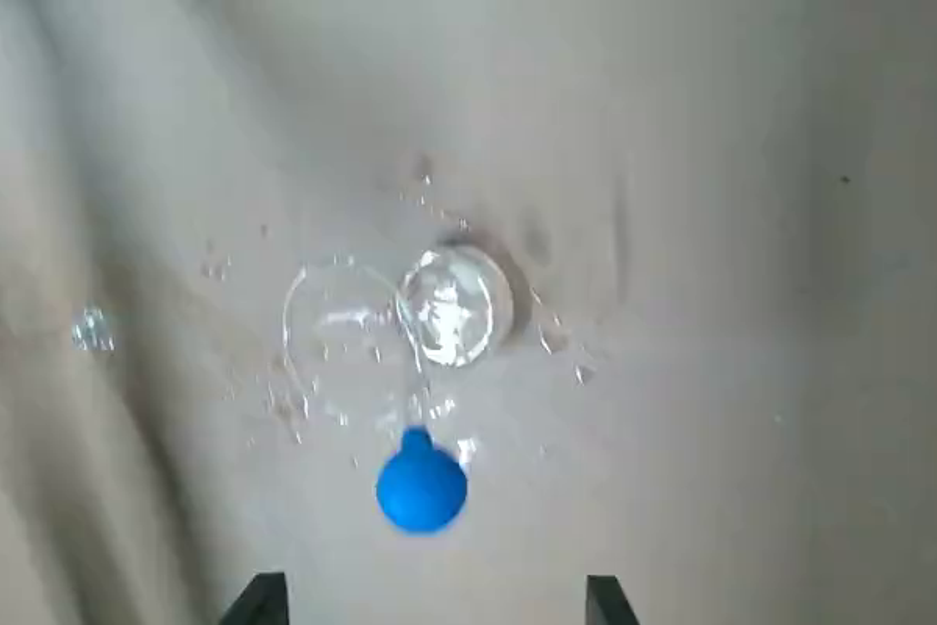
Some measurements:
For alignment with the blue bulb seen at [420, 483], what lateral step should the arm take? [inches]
left 0.5in
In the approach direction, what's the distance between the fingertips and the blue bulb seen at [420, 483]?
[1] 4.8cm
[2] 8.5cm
2
